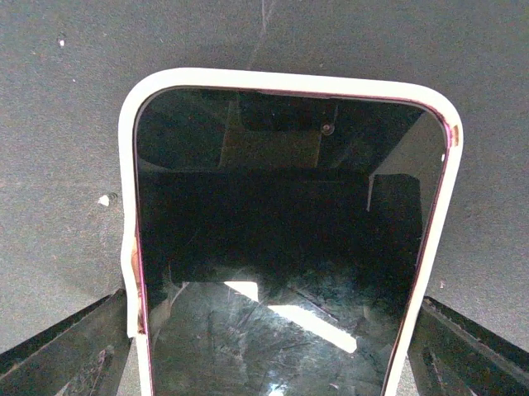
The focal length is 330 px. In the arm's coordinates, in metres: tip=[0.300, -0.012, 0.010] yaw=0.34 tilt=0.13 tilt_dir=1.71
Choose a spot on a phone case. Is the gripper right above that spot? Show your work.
Phone case: pixel (128, 206)
Where the gripper would land: (267, 312)
Offset right in the picture ≈ -0.034 m
Offset up in the picture ≈ 0.035 m
Picture right, in the arm's axes = (cos(yaw), sin(yaw)) = (cos(0.34), sin(0.34)) = (0.943, 0.333)
Picture up, in the arm's axes = (-sin(yaw), cos(yaw)) = (-0.333, 0.943)
Move = offset right × picture right + offset up × picture up = -0.034 × (0.943, 0.333) + 0.035 × (-0.333, 0.943) = (-0.044, 0.022) m
New position = tip + move = (0.300, -0.012) + (-0.044, 0.022) = (0.256, 0.010) m
Length of the move = √((-0.044)² + 0.022²) = 0.049 m
Lined up (within 0.02 m)? 0.049 ≥ 0.02, so no
